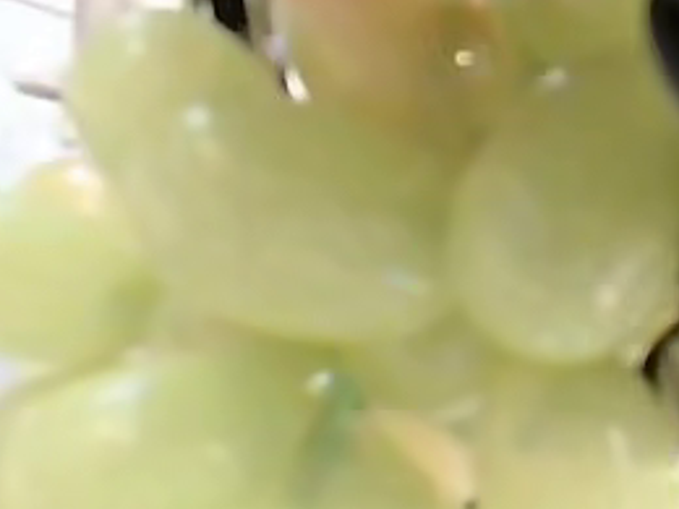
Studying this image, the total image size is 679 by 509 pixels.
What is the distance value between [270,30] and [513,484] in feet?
0.227

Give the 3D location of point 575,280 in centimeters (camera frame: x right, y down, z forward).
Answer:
(2.0, 0.2, 6.8)

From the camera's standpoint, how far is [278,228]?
0.262ft

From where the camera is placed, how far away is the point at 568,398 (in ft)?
0.264

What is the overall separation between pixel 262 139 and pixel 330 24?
17 millimetres

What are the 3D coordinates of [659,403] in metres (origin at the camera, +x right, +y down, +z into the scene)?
(0.032, 0.015, 0.080)

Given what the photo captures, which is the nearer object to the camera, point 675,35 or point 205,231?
point 675,35

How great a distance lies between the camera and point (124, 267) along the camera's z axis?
0.104 metres

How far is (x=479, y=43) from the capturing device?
88mm

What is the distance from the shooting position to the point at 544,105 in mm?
74

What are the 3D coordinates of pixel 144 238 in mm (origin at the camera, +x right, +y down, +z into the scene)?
(-21, -1, 90)

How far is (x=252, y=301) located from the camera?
0.084m

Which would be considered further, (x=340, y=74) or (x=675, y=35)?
(x=340, y=74)

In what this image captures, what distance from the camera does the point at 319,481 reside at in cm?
9.3

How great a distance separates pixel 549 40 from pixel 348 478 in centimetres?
5.6

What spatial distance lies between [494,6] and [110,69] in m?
0.045

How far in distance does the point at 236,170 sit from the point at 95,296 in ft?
0.107

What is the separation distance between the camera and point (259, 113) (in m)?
0.083

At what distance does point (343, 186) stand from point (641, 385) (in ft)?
0.119

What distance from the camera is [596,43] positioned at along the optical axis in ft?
0.295
